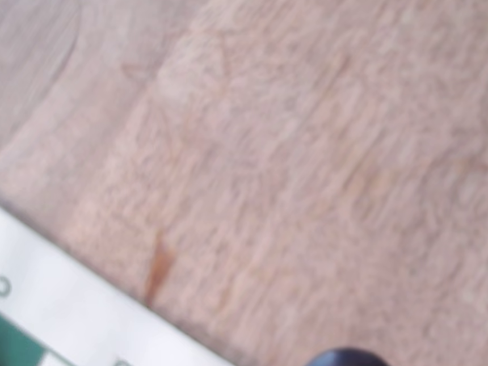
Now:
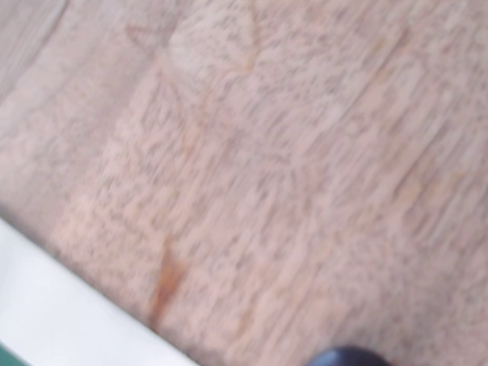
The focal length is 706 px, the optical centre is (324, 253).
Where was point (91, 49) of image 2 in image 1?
[94, 82]
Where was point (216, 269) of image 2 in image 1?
[199, 256]
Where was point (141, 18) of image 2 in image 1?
[133, 57]
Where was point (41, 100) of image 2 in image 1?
[54, 124]
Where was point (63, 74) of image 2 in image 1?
[72, 102]
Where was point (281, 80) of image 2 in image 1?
[248, 101]
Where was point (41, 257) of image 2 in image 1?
[55, 252]
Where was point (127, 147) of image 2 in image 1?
[126, 160]
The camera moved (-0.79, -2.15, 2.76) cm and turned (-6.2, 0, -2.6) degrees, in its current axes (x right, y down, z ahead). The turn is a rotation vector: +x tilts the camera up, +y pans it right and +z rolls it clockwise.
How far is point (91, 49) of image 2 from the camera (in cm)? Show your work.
Same point in image 1: (94, 82)
Lens distortion: too large to triangulate
Estimated depth ≈ 13.2 cm
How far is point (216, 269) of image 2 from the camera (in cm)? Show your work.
Same point in image 1: (199, 256)
Lens distortion: small
Without the rotation = (199, 256) rotated by (6.2, 0, 2.6) degrees = (200, 174)
Disparity in y = 174 - 269 = -95 px
Pixels from centre = 174 - 253 = -79 px
Depth = (focal length × move down - pixels from centre × move ahead) / disparity = (706 × (-2.15) - (-79) × 2.76) / (-95) = (-1517.9 - (-218.04)) / (-95) = -1299.86 / (-95) = 13.7 cm
